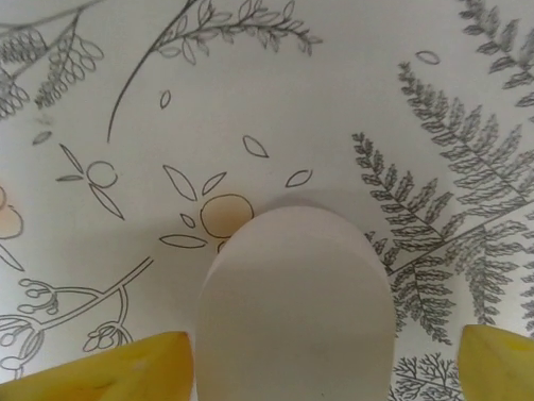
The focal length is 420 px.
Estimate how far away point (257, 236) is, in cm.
8.1
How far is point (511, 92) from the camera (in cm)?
9.2
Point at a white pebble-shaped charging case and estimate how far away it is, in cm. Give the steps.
Location: (292, 330)
Edge pixels: (195, 328), (395, 328)
Size in pixels = 395 − 195 = 200 px
Actual size ≈ 3.8 cm
Depth = focal length × actual size / size in pixels = 420 × 3.8 / 200 = 8.0 cm
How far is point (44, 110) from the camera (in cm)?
9.2
